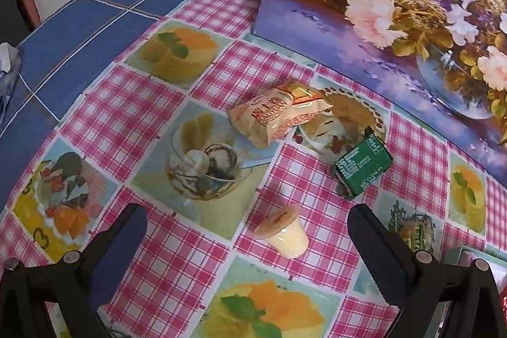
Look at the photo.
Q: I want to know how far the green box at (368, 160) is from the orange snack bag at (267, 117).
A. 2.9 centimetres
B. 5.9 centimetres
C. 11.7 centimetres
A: C
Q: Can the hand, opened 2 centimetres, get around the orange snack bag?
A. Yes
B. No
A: B
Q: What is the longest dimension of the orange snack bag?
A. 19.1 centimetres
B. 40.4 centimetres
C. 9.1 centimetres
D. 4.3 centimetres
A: C
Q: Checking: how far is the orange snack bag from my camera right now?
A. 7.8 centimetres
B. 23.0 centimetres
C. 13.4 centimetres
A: B
